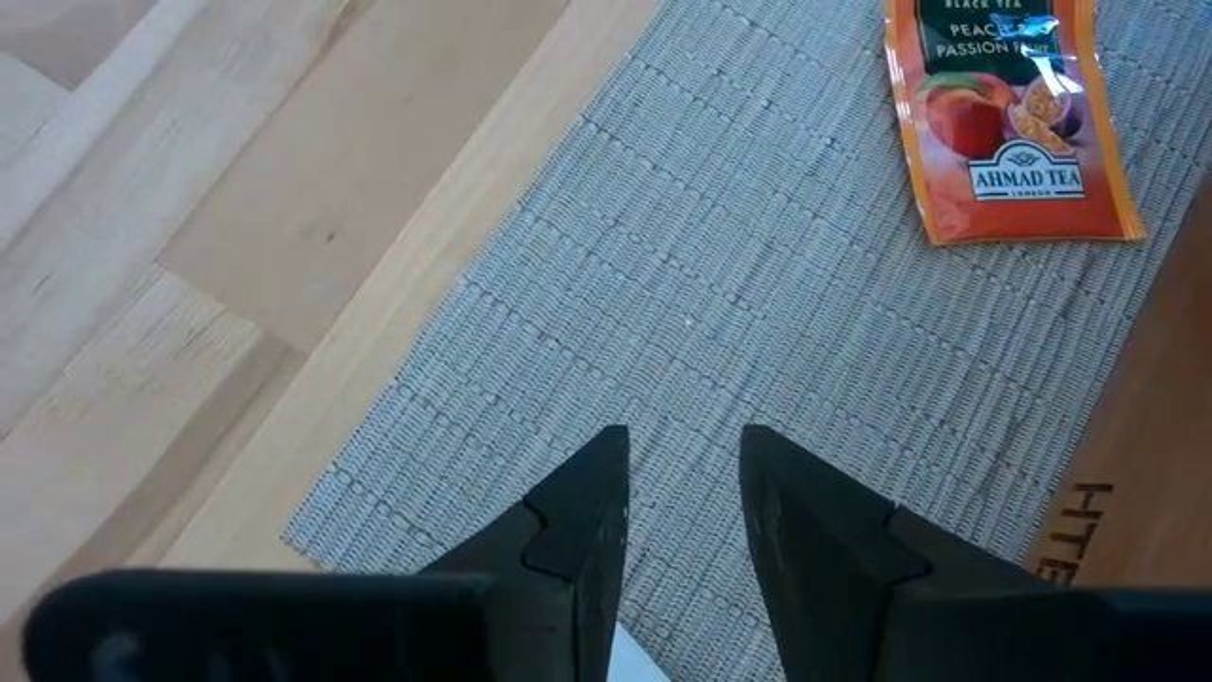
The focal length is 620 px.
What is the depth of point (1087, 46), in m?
0.19
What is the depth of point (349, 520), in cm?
14.4
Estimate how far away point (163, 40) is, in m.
0.16
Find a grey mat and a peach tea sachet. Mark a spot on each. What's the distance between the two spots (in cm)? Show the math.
Grey mat: pixel (760, 285), depth: about 16.5 cm
Peach tea sachet: pixel (1002, 124), depth: about 17.8 cm
Offset in the image plane: about 8.9 cm
Depth offset = 17.8 - 16.5 = 1.3 cm
Straight-line distance = sqrt(offset in the image plane^2 + depth offset^2) = sqrt(8.9^2 + 1.3^2) = 9.0 cm
